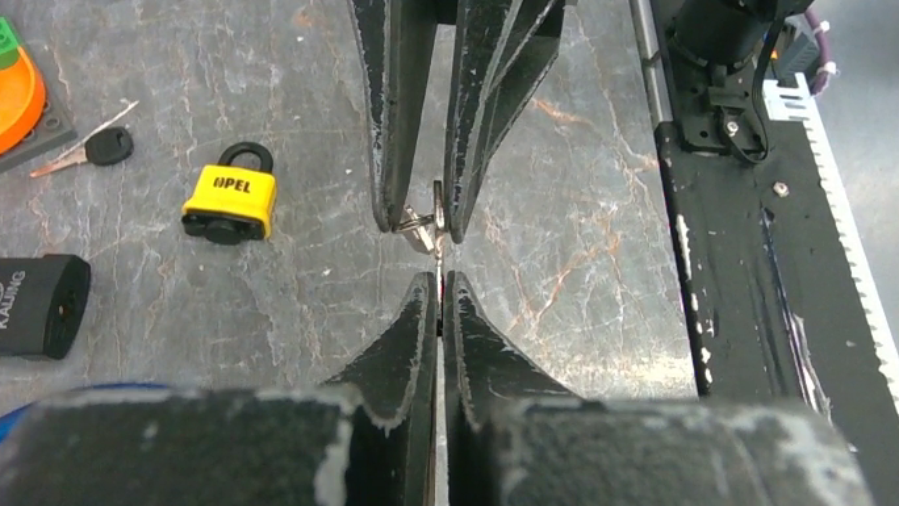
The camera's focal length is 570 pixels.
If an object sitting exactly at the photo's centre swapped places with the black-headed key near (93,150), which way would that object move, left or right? left
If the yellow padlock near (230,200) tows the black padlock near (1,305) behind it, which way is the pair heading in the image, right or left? right
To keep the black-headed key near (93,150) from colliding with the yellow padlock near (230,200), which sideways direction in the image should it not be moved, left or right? right
